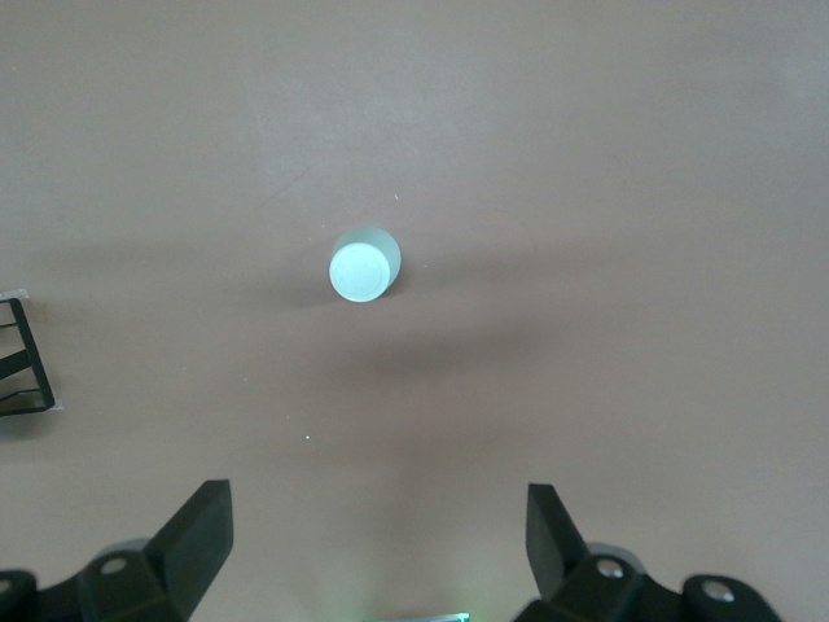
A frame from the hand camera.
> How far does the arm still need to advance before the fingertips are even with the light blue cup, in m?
0.310 meters
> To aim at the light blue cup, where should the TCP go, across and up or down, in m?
0.035 meters left, 0.063 meters up
